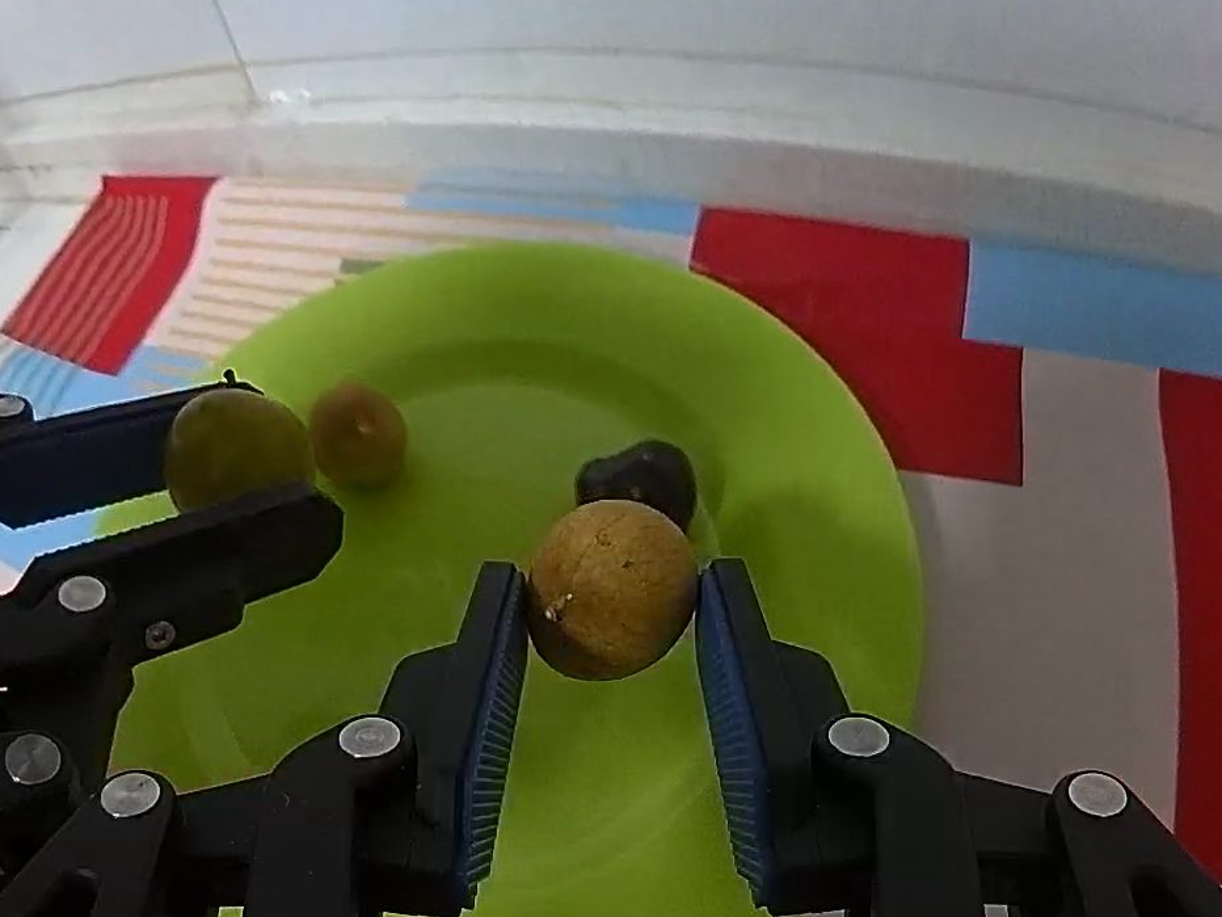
true width of the brown round fruit near x=616, y=568 = 2.3 cm
the brown round fruit near x=616, y=568 depth (from camera) = 10.9 cm
